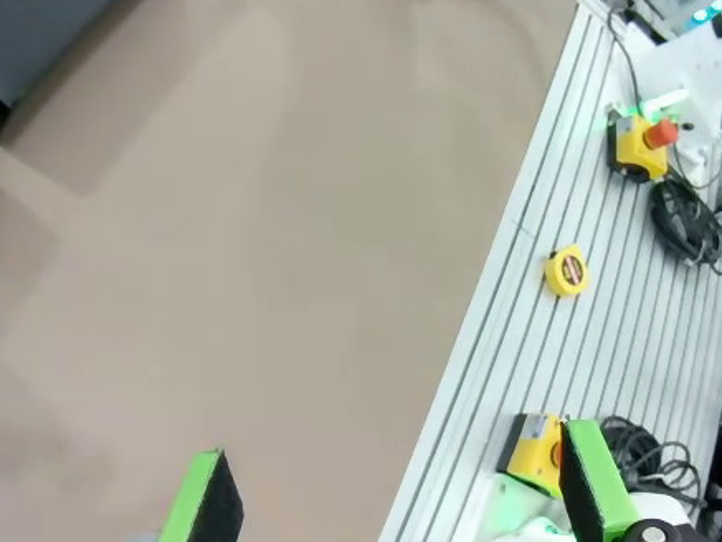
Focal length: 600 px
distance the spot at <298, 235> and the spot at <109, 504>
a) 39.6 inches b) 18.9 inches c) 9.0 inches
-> c
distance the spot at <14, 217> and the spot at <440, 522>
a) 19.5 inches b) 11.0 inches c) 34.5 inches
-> a
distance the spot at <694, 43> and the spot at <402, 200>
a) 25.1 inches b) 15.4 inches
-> a
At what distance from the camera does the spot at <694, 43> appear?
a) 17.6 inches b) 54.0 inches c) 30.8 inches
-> c
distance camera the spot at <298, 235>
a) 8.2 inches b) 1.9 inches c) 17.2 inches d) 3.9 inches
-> c
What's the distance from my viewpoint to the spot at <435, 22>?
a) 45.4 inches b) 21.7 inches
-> b
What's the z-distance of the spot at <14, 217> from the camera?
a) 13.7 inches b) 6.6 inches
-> a
